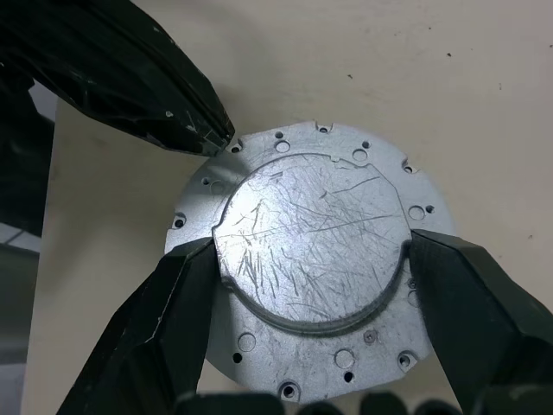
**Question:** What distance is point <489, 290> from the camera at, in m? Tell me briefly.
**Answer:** Relative to the camera, point <489, 290> sits at a depth of 0.066 m.

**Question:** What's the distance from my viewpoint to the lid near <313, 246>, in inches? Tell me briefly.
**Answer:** From where the picture was taken, the lid near <313, 246> is about 3.8 in away.

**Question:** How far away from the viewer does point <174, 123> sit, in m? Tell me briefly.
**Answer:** Point <174, 123> is at a depth of 0.099 m.

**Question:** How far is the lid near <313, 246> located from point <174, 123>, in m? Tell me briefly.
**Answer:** The distance of the lid near <313, 246> from point <174, 123> is about 0.054 m.

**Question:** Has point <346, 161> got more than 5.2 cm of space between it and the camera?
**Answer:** Yes

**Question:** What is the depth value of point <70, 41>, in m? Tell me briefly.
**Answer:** From where the picture was taken, point <70, 41> is about 0.083 m away.

